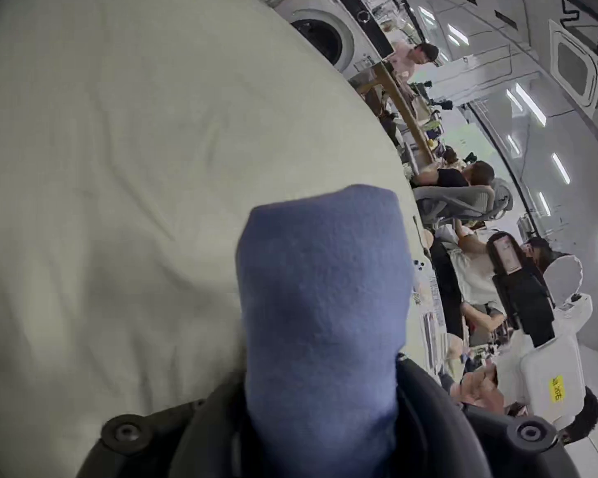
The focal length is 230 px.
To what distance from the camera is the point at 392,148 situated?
1095 millimetres

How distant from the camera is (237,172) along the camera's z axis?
0.723 ft

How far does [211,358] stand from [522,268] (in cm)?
28.2

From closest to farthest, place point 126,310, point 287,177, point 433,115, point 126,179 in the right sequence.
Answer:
point 126,310 → point 126,179 → point 287,177 → point 433,115

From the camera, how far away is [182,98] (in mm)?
185

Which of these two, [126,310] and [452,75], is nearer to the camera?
[126,310]

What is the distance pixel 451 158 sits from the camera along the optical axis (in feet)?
6.838

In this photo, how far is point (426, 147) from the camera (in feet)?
5.077

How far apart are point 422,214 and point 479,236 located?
16.29 inches

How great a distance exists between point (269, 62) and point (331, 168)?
234 millimetres

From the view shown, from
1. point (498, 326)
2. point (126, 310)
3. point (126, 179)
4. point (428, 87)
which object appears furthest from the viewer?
point (428, 87)

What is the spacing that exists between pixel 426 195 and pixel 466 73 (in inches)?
237.15

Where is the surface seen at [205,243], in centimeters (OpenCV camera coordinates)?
(-7.2, 0.3, 17.4)

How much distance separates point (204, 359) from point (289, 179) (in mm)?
217

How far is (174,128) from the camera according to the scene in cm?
17.4

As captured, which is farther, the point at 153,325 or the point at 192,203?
the point at 192,203

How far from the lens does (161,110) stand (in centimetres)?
16.5

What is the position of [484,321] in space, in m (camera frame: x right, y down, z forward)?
(1.069, 0.492, 1.018)

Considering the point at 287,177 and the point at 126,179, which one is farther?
the point at 287,177

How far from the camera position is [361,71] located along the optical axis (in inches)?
41.54

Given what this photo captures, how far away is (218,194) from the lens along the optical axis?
19.6 centimetres

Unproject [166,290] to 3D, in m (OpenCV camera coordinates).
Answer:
(-0.088, 0.033, 0.139)

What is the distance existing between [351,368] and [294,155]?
0.292 m
